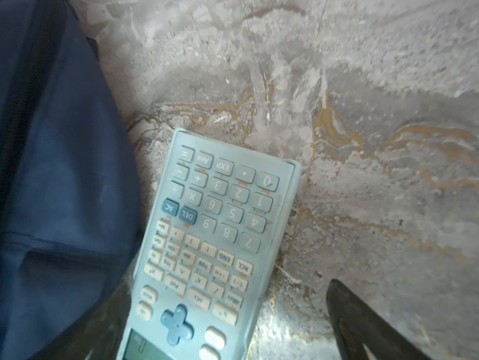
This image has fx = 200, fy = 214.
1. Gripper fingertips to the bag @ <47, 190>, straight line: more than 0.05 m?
yes
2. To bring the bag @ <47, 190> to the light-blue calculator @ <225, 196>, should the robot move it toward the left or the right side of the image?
right
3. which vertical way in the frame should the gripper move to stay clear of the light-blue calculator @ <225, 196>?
down
